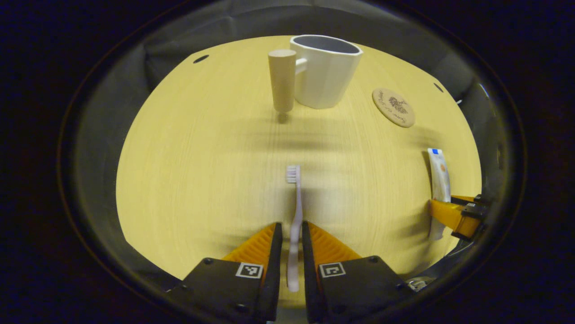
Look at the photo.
**Which one is closer to the lens, the wooden peg handle at column 282, row 80 or the wooden desktop at column 202, row 157, in this image? Use a full sentence.**
Looking at the wooden peg handle at column 282, row 80 and the wooden desktop at column 202, row 157, the camera sits closer to the wooden peg handle.

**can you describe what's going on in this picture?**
a wide fisheye view looks down on a pale wooden table with a white mug, a round coaster, a toothbrush and a tube on it. a black and orange gripper is at the toothbrush's handle, and another orange gripper is at the tube on the right.

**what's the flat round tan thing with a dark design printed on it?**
it looks like a round coaster.

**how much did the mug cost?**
can't tell from a photo.

